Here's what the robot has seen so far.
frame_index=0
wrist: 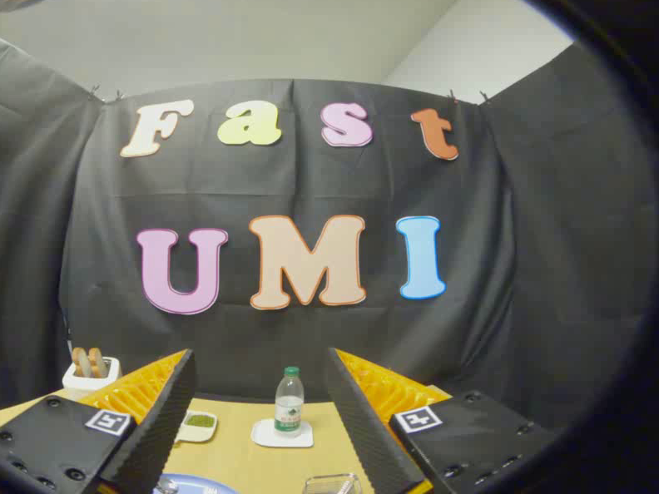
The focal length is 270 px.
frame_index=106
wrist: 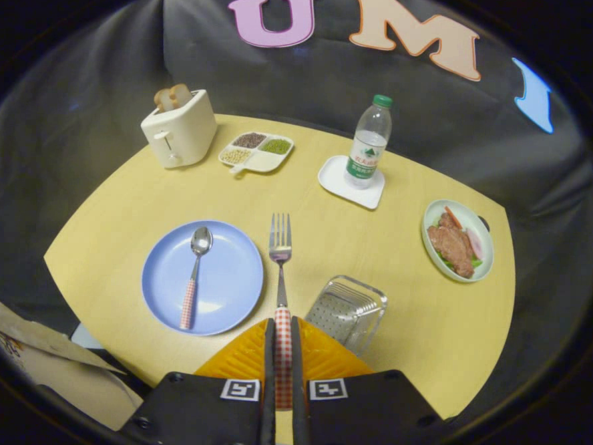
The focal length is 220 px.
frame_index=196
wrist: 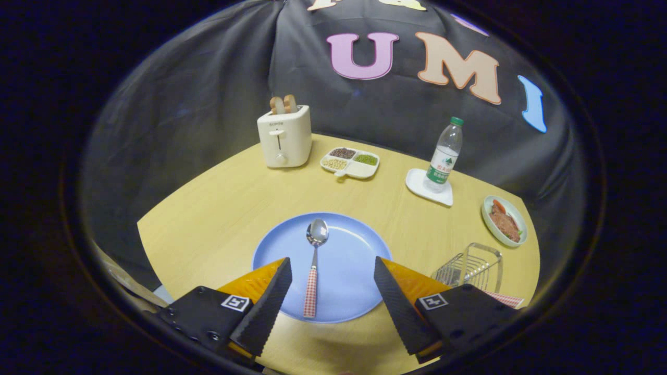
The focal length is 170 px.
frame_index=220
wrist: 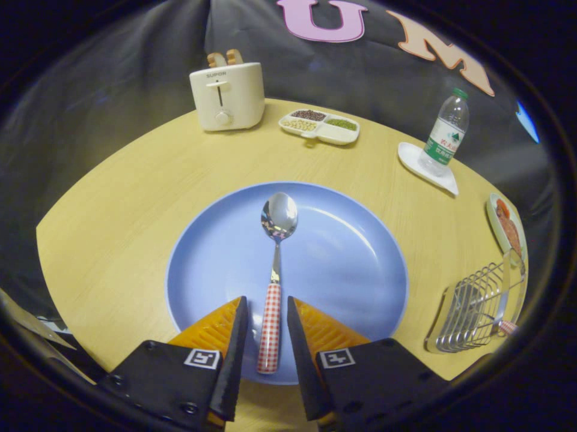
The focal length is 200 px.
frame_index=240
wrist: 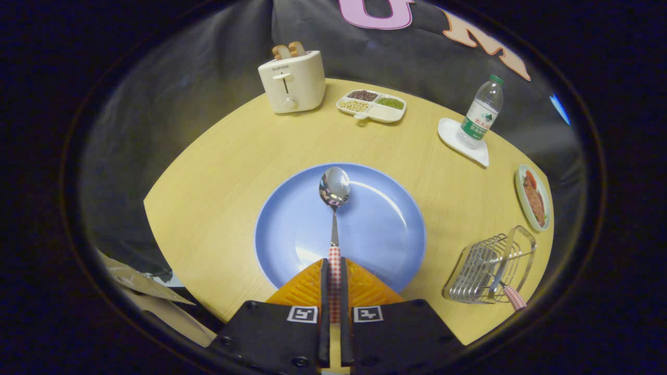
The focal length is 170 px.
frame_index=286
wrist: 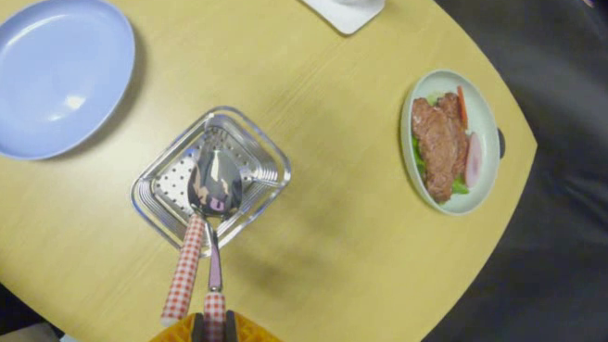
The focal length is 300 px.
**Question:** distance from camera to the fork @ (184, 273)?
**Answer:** Roughly 146 mm.

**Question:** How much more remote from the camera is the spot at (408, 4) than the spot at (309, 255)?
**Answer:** 68 mm farther.

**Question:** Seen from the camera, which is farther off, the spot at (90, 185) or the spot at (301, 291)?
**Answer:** The spot at (301, 291) is the farther one.

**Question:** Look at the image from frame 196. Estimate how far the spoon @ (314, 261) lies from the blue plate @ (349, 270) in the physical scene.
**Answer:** About 56 mm, straight-line.

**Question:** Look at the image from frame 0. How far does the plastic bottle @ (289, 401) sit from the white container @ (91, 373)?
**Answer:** Around 458 mm.

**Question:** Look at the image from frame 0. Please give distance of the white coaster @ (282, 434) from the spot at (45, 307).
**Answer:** Approximately 962 mm.

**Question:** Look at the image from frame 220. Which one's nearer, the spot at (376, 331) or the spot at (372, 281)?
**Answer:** Pretty sure it's the spot at (376, 331).

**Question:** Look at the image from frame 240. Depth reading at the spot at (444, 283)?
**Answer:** 165 mm from the camera.

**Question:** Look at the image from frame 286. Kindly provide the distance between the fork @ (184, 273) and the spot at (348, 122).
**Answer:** That's roughly 261 mm.

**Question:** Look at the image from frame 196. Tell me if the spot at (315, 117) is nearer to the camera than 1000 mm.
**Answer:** yes

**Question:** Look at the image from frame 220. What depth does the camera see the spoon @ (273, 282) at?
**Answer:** Estimated at 153 mm.

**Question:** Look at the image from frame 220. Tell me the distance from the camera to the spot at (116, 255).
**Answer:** About 167 mm from the camera.

